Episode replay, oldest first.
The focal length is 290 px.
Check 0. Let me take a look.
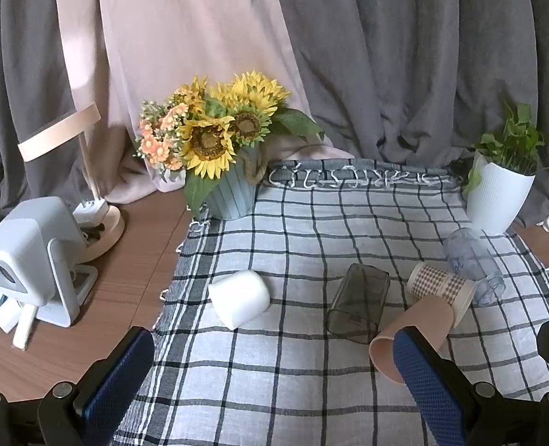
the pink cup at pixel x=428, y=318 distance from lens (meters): 0.30
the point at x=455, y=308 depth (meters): 0.32
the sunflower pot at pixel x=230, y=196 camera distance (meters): 0.55
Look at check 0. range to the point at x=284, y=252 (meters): 0.50
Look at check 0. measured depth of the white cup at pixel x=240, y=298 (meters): 0.36
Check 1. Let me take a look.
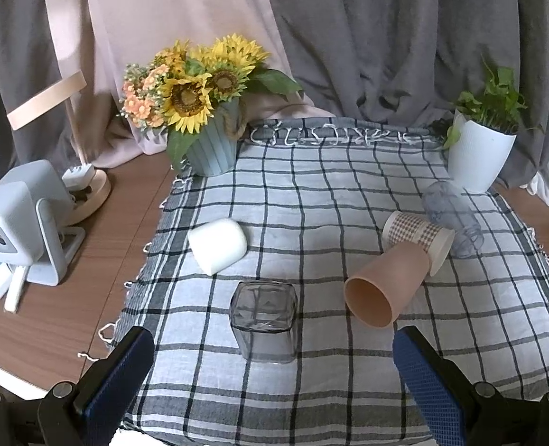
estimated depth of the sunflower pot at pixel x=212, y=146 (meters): 0.54
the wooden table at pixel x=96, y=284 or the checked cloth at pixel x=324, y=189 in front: wooden table
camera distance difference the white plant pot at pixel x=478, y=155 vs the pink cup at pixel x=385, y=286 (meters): 0.16
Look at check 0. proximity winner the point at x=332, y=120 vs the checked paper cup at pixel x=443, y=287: checked paper cup at pixel x=443, y=287
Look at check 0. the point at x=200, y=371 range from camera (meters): 0.33
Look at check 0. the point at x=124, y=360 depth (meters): 0.08
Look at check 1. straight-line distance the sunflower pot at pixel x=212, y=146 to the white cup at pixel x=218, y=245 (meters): 0.24
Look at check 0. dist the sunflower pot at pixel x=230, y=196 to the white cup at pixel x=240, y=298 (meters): 0.24
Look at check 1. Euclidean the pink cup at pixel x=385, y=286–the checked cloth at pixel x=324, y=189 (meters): 0.28
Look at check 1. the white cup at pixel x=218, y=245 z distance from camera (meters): 0.38
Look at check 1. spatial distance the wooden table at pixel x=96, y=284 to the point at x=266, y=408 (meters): 0.34
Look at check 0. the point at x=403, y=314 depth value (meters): 0.32
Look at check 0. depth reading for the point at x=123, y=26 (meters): 0.43
